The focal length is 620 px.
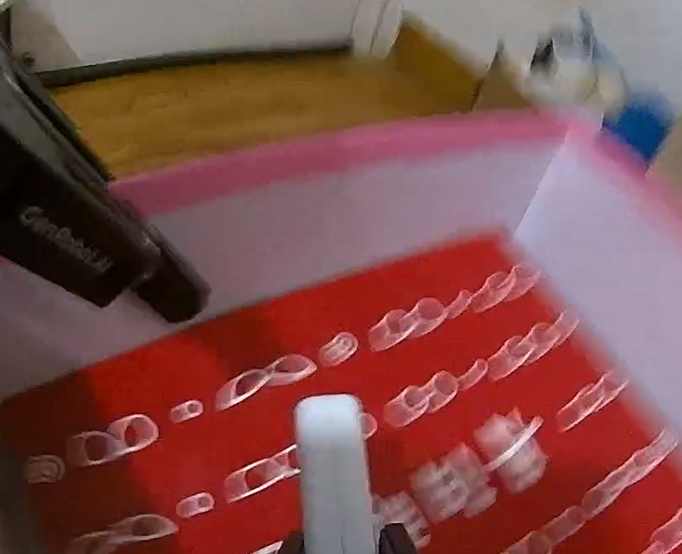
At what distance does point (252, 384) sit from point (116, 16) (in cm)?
106.3

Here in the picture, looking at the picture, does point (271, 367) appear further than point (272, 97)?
No

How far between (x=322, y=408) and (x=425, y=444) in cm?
11.2

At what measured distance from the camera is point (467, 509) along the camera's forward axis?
0.210 meters

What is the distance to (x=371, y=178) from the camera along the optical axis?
0.232 m

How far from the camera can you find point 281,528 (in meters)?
0.189

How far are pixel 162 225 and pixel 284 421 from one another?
0.081m

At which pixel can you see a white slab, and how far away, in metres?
(338, 494), 0.117 metres

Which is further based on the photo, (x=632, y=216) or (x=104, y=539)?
(x=632, y=216)

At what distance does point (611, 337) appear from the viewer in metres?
0.275

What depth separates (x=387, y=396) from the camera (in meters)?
0.236

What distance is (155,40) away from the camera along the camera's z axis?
1139mm

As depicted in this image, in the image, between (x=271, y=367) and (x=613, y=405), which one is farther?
(x=613, y=405)

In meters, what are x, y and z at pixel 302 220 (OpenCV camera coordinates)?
(-0.014, -0.021, 0.227)

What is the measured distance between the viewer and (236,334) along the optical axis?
23.4cm

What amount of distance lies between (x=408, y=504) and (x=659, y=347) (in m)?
0.138

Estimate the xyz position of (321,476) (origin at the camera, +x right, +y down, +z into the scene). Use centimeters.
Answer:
(-0.4, 3.9, 11.9)

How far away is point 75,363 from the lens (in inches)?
7.95
